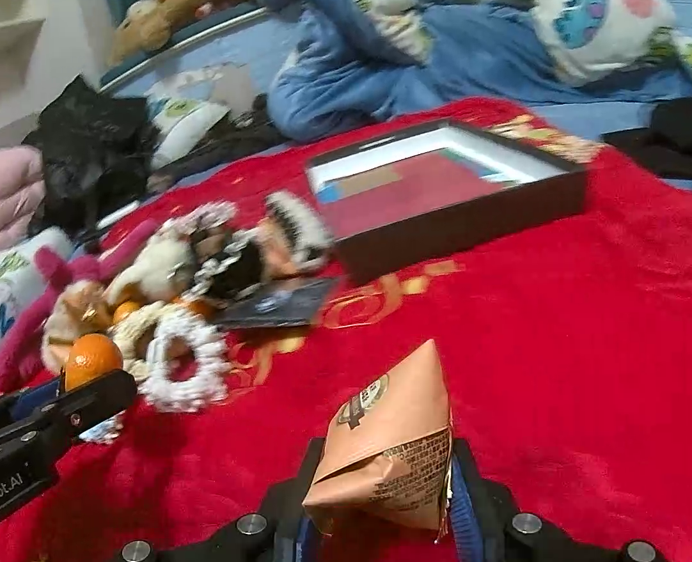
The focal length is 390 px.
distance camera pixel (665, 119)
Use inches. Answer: 15.1
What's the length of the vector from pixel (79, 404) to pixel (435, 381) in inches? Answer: 5.6
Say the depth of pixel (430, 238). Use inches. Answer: 10.8
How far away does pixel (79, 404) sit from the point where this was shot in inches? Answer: 5.2
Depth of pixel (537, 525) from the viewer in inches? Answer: 2.6
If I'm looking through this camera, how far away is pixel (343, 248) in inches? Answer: 10.5
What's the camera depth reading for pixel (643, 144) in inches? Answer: 15.5
